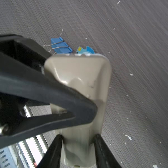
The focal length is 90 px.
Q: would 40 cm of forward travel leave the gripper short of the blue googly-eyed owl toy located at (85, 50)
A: no
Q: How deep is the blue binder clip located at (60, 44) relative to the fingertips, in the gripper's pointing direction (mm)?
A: 201 mm
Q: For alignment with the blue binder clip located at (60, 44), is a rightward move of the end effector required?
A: no
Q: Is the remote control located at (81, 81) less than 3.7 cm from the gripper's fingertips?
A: no
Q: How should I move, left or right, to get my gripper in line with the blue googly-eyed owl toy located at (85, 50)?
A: right
